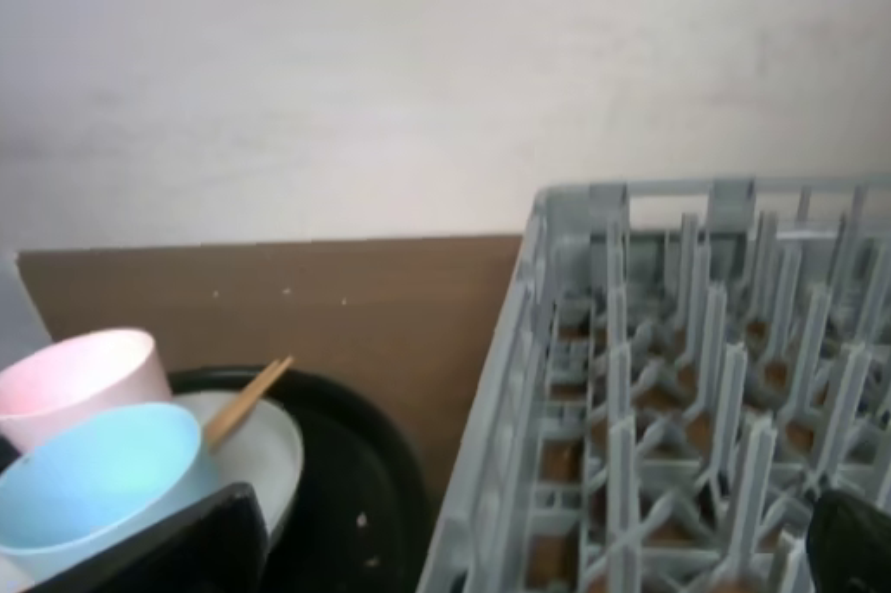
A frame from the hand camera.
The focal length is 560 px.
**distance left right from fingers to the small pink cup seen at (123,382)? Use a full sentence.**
Measured left/right from the fingertips, the small pink cup seen at (123,382) sits 0.209 metres left.

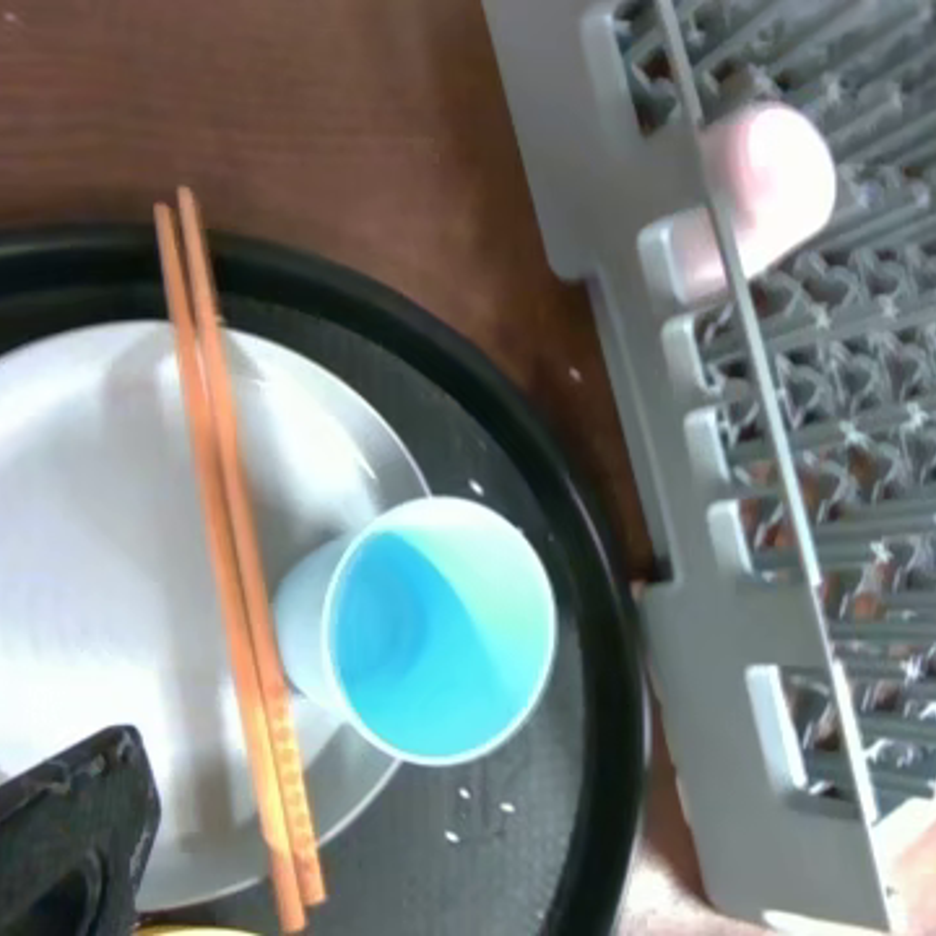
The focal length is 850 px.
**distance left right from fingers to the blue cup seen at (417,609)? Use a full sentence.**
Measured left/right from the fingertips, the blue cup seen at (417,609) sits 0.058 metres left.

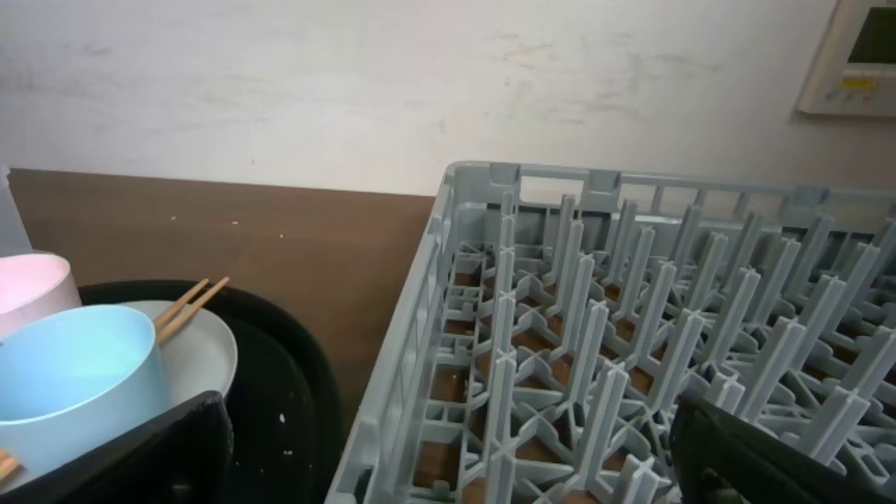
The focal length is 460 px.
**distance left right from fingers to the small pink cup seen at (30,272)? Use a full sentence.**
Measured left/right from the fingertips, the small pink cup seen at (30,272) sits 0.269 metres left.

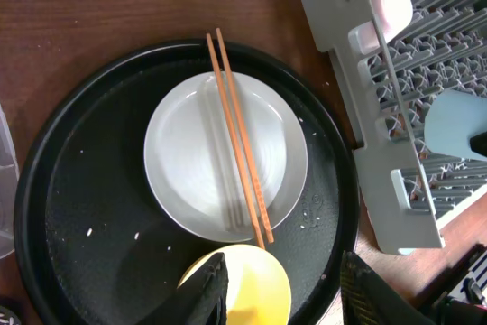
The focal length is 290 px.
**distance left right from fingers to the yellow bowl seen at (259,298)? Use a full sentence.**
Measured left/right from the fingertips, the yellow bowl seen at (259,298) sits 0.030 metres left.

